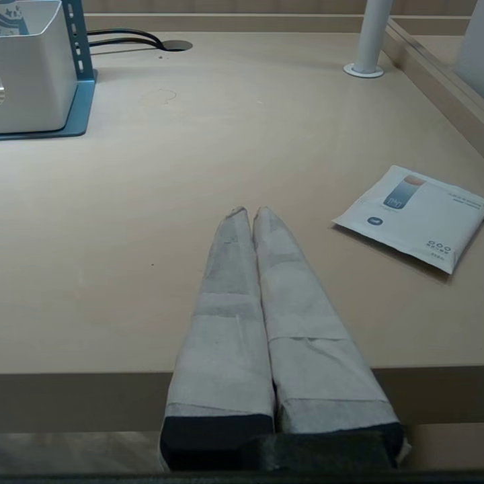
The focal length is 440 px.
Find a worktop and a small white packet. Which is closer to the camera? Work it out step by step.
Worktop: at (52, 269), depth ≈ 33.8 cm
Small white packet: at (415, 216), depth ≈ 38.0 cm
Depths: 33.8 < 38.0
Closer to the camera: worktop
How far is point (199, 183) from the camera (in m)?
0.42
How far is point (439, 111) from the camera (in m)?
0.55
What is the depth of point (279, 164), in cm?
45.1
